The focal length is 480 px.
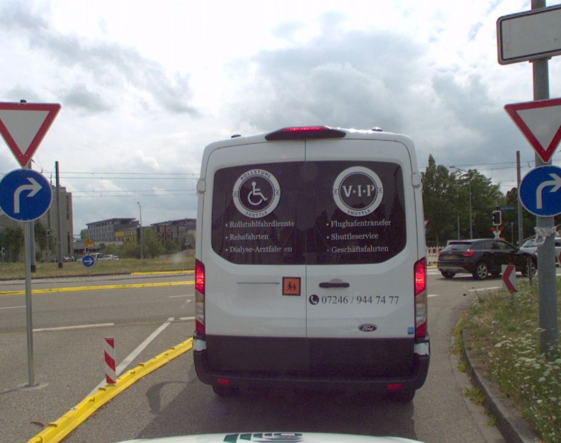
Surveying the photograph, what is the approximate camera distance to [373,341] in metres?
3.76

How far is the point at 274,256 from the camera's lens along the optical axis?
3962 millimetres

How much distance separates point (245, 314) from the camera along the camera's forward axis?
3952mm

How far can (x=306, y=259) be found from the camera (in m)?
3.91

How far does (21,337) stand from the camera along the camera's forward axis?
8.29 metres

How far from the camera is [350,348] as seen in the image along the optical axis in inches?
151

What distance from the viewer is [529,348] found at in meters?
5.10

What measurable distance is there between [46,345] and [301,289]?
5.59m

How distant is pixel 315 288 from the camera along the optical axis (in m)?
3.95

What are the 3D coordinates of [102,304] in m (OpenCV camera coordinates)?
(-4.87, 2.23, 12.76)

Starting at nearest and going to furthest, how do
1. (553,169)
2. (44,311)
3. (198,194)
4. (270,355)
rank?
(270,355), (198,194), (553,169), (44,311)

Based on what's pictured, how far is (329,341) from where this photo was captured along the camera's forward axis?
3.82 m

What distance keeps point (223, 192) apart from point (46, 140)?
9.17 ft

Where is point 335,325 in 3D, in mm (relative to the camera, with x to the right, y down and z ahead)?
(434, 831, 3869)

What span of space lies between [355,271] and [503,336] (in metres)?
3.79

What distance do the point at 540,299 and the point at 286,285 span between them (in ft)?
28.2

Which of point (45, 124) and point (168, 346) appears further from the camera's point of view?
point (168, 346)

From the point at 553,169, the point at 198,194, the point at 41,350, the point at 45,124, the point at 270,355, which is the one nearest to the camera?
the point at 270,355

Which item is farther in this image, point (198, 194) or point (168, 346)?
point (168, 346)

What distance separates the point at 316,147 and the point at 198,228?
47.6 inches

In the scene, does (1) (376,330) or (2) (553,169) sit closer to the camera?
(1) (376,330)

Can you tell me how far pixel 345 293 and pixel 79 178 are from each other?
140 inches

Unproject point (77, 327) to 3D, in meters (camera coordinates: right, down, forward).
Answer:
(-4.06, 2.07, 9.27)
